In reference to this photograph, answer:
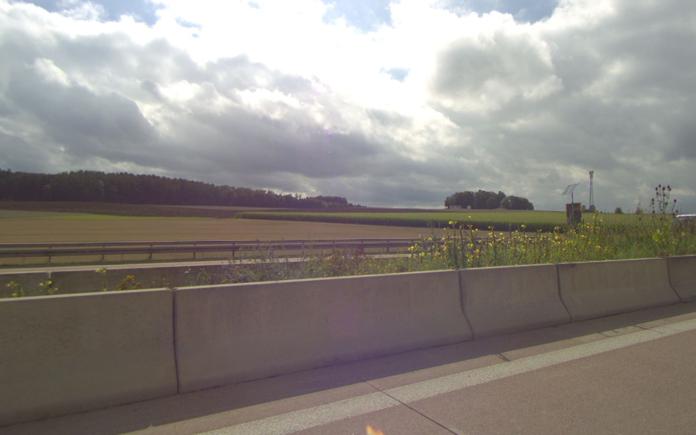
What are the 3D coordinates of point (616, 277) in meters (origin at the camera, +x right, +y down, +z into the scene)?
(4.65, 0.99, 7.83)

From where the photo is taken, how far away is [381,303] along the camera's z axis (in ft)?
16.7

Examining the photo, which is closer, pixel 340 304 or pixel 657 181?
pixel 340 304

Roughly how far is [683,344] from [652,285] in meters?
3.40

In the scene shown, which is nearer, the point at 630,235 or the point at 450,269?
the point at 450,269

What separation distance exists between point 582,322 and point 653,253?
3.63 meters

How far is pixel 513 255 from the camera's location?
22.8ft

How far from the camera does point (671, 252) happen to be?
354 inches

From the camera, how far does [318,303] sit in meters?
4.68

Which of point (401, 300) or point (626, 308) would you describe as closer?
point (401, 300)

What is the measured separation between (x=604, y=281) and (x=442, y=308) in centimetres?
370

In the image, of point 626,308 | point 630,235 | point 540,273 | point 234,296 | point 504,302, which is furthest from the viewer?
point 630,235

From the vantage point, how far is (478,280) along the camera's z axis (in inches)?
235

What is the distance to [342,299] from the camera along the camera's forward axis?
4.84 m

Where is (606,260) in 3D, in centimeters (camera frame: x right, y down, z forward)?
(441, 70, 769)

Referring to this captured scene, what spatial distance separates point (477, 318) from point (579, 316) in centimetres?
213

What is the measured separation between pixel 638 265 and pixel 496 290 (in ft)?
12.9

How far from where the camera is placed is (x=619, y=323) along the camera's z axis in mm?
6345

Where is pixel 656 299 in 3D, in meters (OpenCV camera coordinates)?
(5.60, 1.43, 8.21)

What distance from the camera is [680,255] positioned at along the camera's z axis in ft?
30.0

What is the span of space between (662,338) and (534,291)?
5.17 feet

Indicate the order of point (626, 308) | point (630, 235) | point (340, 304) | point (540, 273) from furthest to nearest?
point (630, 235) → point (626, 308) → point (540, 273) → point (340, 304)

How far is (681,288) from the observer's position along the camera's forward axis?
8825 millimetres
